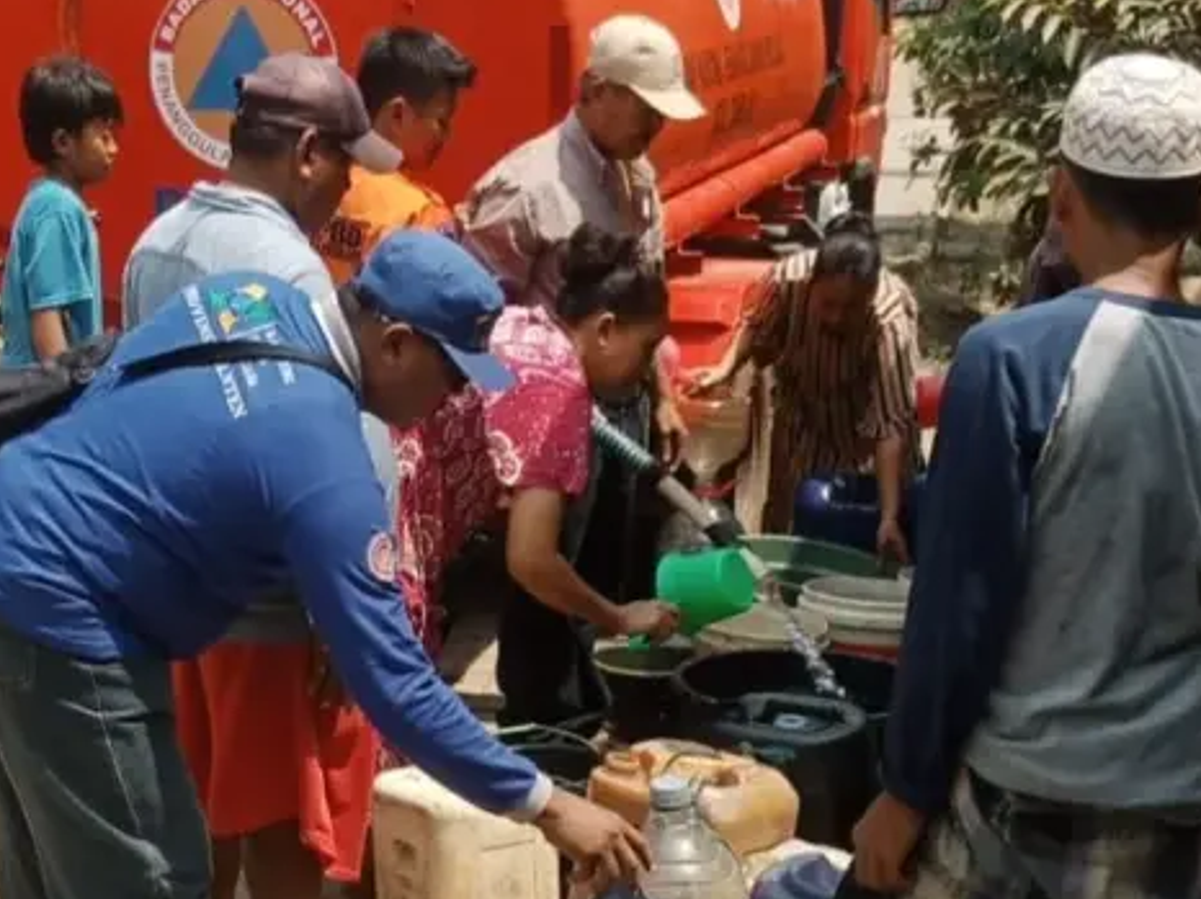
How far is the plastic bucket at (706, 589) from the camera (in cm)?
499.6
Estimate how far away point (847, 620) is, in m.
4.949
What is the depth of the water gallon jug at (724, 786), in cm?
407.0
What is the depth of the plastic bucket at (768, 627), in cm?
499.2
